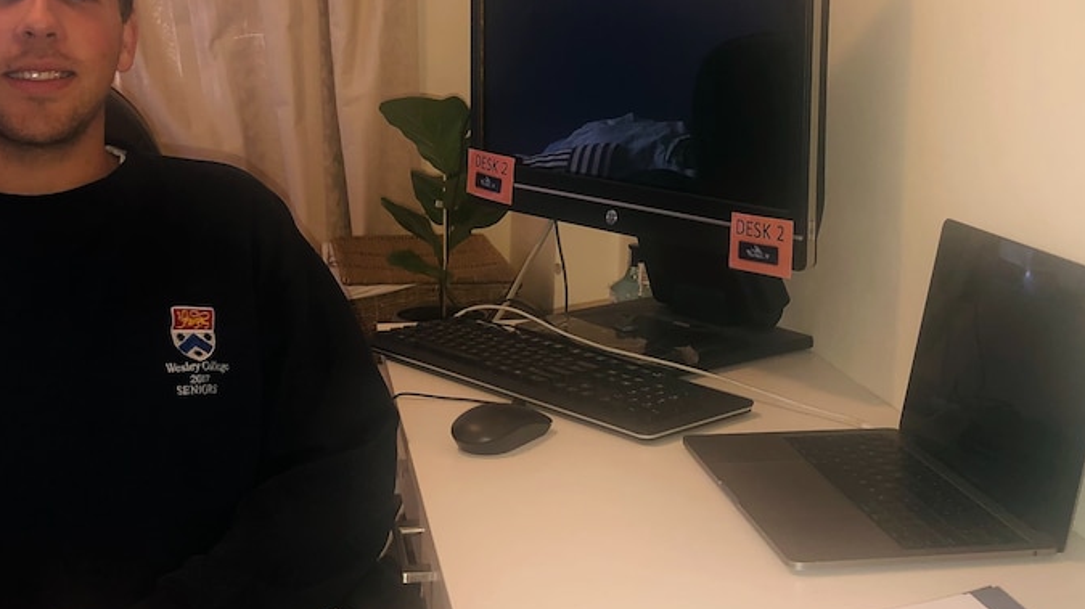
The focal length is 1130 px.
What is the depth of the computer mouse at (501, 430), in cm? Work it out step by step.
Edges: (450, 429), (550, 429)
Real size ≈ 10.3 cm
Size in the image = 550 - 450 = 100 px
Depth = focal length × real size / size in the image = 1130 × 10.3 / 100 = 116.4 cm
